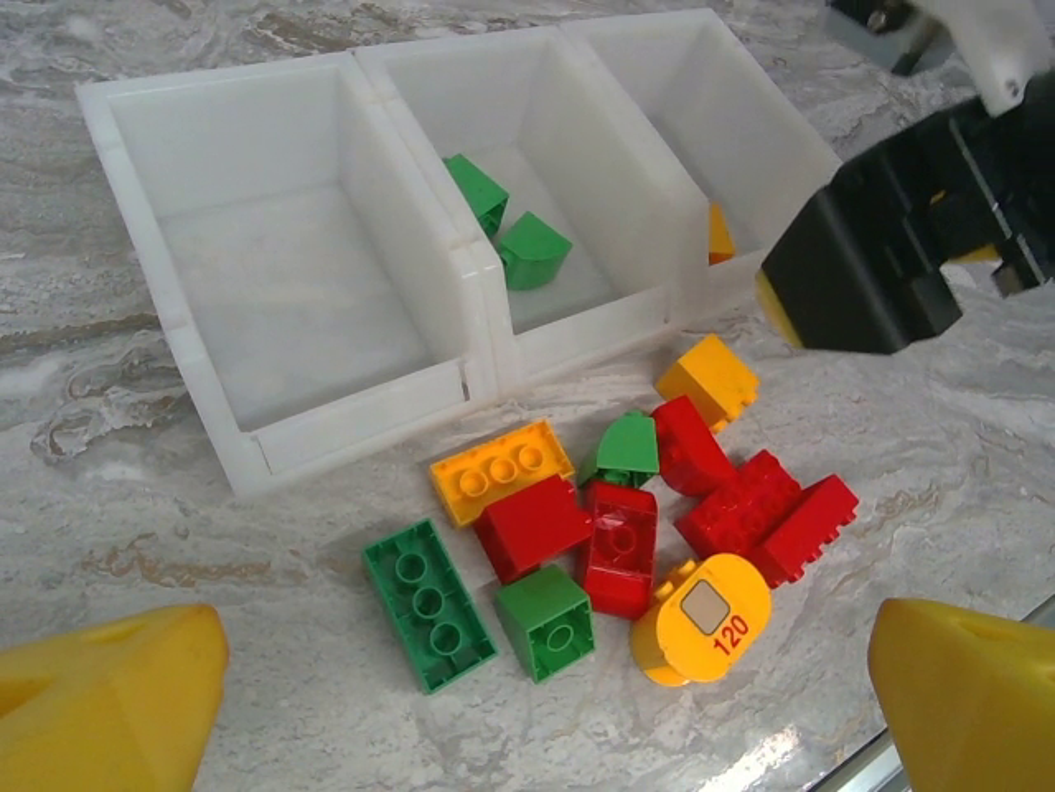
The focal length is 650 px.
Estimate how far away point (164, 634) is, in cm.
8.0
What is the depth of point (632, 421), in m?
0.316
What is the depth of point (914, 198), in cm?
19.6
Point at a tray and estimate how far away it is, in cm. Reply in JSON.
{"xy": [355, 436], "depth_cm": 27.2}
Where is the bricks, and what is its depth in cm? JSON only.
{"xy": [627, 528], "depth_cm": 29.9}
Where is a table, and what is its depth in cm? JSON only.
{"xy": [183, 563], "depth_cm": 26.7}
